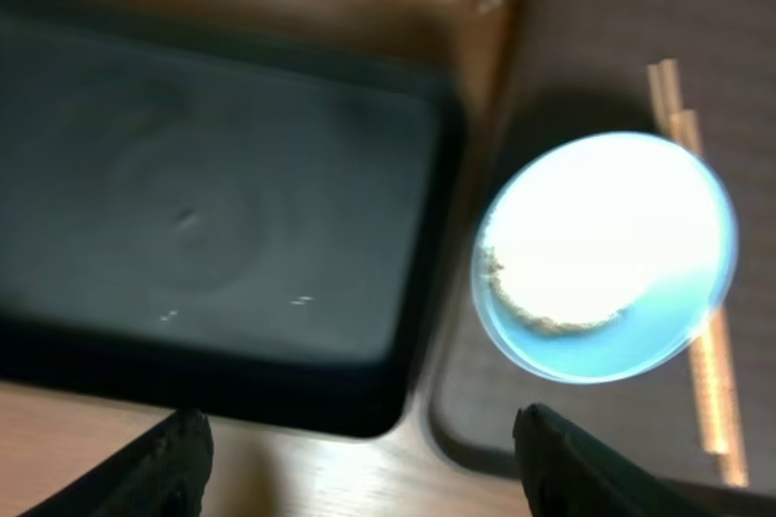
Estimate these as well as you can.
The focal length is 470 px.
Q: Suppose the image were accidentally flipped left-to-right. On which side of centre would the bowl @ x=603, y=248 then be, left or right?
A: left
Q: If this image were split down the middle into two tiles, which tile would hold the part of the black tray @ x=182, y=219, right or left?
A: left
